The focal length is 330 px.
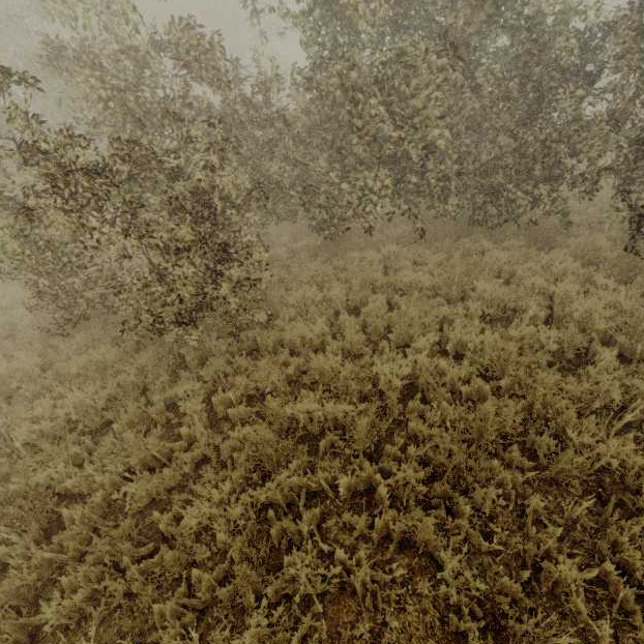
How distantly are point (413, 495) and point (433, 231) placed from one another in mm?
7034

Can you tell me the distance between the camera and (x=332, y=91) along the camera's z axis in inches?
253

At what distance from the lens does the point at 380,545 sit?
3460mm

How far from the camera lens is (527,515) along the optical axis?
3540 mm

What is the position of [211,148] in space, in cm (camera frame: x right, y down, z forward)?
(-167, -262, 502)

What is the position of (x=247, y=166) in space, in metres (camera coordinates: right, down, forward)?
(-1.55, -3.25, 6.95)

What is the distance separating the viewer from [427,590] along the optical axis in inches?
120

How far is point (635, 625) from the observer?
9.11ft

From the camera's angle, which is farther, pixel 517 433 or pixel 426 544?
pixel 517 433

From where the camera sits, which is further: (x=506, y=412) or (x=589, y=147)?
(x=589, y=147)

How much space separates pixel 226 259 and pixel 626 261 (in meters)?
7.54

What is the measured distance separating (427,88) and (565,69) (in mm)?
3229

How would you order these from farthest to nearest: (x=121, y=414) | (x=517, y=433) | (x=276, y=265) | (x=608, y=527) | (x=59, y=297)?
(x=276, y=265), (x=59, y=297), (x=121, y=414), (x=517, y=433), (x=608, y=527)

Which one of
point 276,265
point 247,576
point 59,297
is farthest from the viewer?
point 276,265

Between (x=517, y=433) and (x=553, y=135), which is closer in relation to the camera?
(x=517, y=433)

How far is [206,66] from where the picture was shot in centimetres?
565

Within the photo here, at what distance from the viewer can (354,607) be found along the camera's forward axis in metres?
3.02

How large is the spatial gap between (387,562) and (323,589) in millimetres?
684

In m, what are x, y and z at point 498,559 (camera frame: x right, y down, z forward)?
(1.74, 2.34, 3.24)

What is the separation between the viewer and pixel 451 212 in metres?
8.52

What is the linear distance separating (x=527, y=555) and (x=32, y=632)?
4780 millimetres

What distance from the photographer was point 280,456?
4.06m

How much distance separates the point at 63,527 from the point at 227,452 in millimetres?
2019
